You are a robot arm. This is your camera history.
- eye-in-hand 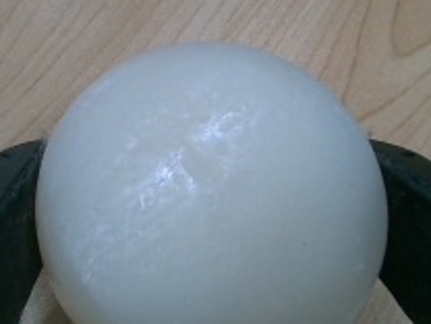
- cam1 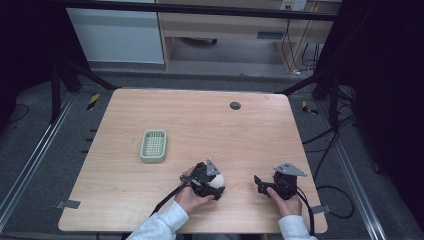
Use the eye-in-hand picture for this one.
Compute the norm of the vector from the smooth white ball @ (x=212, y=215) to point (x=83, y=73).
The distance is about 7.5 centimetres.
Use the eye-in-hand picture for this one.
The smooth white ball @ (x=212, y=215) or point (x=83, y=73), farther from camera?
Point (x=83, y=73), it's more distant.
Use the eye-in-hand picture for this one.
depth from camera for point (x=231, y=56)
It's roughly 8.2 centimetres from the lens.
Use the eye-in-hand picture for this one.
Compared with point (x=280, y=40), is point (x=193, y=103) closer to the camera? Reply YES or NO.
YES.
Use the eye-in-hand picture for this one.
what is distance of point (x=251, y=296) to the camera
Looks like 6.7 centimetres.
